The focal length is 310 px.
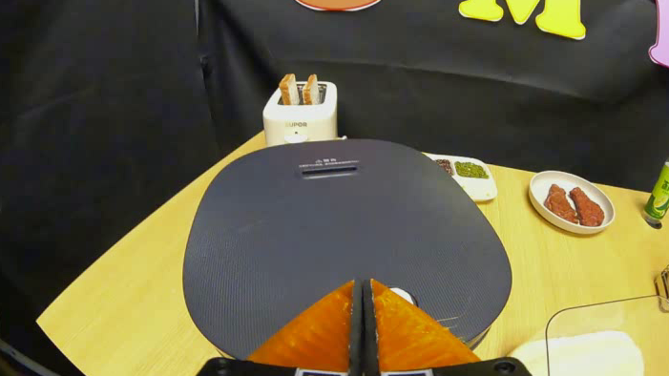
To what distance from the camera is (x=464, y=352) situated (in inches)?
3.17

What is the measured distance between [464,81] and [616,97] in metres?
0.47

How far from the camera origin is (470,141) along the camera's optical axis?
773mm

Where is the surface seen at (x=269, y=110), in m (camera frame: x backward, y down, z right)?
(-0.486, -0.145, -0.111)

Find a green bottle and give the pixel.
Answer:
(666, 182)

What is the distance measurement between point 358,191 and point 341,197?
14mm

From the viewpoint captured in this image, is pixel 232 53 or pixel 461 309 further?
pixel 232 53

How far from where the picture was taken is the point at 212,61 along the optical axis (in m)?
0.78

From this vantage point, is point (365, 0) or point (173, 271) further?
point (365, 0)

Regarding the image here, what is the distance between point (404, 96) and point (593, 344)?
744 mm

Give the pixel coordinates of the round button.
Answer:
(404, 295)

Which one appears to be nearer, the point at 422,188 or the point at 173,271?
the point at 422,188

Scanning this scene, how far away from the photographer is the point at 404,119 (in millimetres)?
786

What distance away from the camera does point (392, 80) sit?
730 millimetres

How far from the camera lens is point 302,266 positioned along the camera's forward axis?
6.65 inches

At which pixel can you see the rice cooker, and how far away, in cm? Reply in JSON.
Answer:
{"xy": [339, 234], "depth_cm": 18.8}

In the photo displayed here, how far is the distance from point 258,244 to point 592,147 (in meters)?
0.93

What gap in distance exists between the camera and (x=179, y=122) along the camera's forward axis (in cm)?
80.3

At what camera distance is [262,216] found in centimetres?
20.1

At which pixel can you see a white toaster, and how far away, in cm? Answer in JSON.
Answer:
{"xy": [301, 112], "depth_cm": 47.5}

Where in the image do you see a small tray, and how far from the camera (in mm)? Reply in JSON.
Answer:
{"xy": [466, 175], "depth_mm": 585}

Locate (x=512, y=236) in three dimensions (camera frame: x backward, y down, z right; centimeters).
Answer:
(-43.3, 9.7, 28.8)
